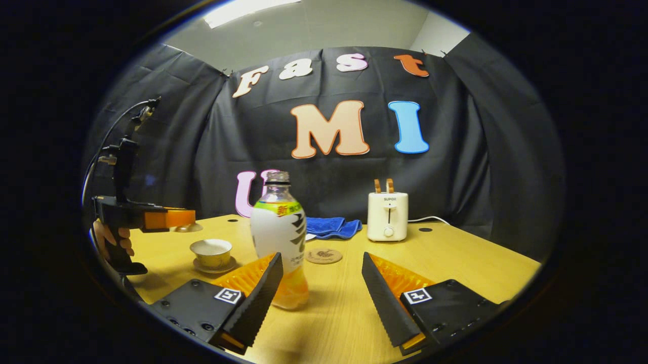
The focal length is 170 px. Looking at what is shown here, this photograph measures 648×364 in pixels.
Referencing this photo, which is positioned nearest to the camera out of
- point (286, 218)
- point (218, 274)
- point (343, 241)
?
point (286, 218)

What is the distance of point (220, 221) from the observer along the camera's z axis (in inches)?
27.73

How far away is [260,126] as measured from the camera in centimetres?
83.1

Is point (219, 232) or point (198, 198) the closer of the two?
point (219, 232)

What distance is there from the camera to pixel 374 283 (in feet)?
0.327

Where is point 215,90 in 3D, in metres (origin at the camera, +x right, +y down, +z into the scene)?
(-0.876, -0.870, 0.846)

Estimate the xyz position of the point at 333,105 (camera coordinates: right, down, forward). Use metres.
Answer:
(0.044, -0.458, 0.722)

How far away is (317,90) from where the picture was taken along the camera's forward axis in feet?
2.430

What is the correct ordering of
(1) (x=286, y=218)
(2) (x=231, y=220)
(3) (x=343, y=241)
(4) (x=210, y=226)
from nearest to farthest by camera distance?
1. (1) (x=286, y=218)
2. (3) (x=343, y=241)
3. (4) (x=210, y=226)
4. (2) (x=231, y=220)

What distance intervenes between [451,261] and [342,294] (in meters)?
0.256

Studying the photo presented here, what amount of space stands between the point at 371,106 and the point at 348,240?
0.674 metres

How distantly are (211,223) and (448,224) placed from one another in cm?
109.1

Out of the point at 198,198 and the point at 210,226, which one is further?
the point at 198,198

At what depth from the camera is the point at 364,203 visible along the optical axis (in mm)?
693

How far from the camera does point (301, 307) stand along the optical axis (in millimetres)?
168

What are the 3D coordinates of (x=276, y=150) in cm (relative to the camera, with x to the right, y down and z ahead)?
(-25.7, -21.3, 80.6)

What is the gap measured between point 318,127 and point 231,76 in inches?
43.08

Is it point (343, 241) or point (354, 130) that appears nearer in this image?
point (343, 241)

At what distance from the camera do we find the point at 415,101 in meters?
0.593

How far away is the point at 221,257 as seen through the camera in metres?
0.236

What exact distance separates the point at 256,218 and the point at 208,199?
969 millimetres

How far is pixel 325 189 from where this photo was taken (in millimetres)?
743

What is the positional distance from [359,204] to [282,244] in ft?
1.951
